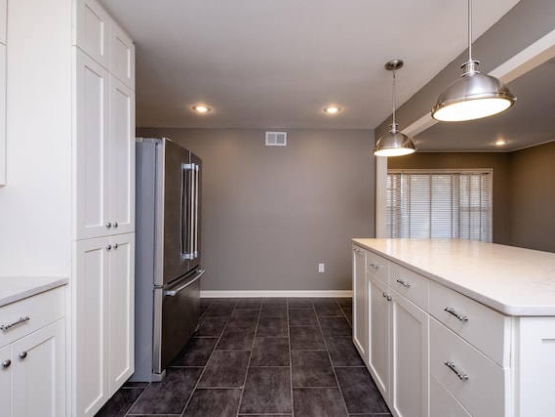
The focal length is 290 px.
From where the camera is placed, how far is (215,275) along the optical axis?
401 centimetres

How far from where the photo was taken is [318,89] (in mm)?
2702

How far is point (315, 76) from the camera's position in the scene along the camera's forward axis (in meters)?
2.44

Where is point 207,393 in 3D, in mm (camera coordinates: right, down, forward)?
(-460, 1216, 1930)

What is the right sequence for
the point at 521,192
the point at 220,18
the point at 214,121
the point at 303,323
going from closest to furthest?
the point at 220,18
the point at 303,323
the point at 214,121
the point at 521,192

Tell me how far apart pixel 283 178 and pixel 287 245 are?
36.8 inches

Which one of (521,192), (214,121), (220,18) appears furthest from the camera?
(521,192)

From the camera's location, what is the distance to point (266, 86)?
2.67 metres

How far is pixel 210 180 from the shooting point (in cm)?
402

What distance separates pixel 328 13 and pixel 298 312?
2926 mm

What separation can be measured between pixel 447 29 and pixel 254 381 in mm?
2652

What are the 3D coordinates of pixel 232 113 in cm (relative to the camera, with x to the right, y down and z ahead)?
(-52, -111, 343)

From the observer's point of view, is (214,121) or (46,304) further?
(214,121)

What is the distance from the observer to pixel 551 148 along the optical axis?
4.64 m

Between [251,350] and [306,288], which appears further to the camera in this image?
[306,288]

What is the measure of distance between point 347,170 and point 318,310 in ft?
6.21

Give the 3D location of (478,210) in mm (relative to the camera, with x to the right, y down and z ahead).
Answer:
(4082, 41, 5681)

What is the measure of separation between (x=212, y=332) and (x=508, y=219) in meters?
5.99

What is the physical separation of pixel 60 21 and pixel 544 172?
21.5ft

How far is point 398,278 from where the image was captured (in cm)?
154

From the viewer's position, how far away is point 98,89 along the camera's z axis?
1.61m

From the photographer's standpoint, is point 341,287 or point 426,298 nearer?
point 426,298

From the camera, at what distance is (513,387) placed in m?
0.78
